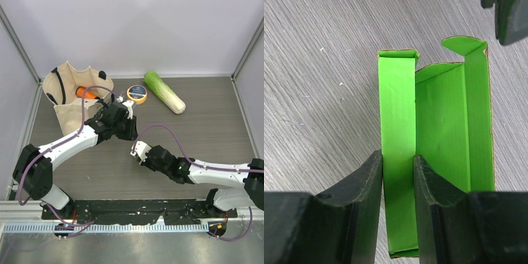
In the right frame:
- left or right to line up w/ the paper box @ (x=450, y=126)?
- I'd say right.
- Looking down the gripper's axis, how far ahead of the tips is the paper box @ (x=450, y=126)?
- 2.7 centimeters more.
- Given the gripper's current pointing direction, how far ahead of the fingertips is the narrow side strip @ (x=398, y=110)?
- Around 1.4 centimeters forward.
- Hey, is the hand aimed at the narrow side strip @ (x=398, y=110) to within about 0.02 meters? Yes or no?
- No.
